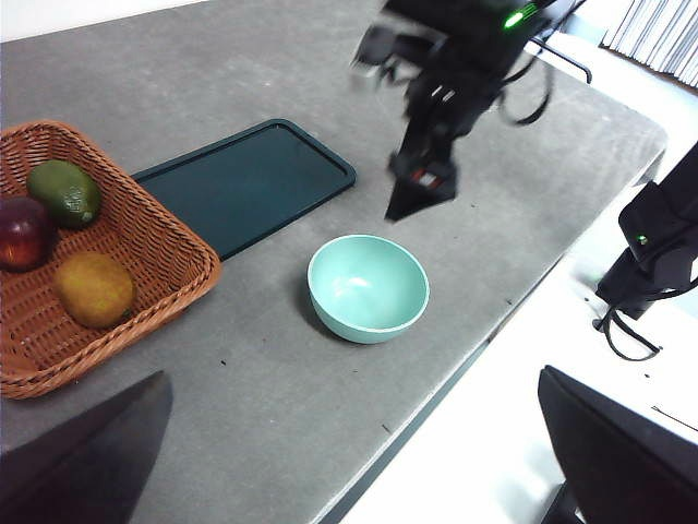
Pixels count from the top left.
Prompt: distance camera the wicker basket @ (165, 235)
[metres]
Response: 0.473 metres

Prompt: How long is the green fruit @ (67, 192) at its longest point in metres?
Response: 0.074 metres

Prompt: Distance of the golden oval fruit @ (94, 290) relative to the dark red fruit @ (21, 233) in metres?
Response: 0.091 metres

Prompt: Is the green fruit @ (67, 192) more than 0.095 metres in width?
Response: no

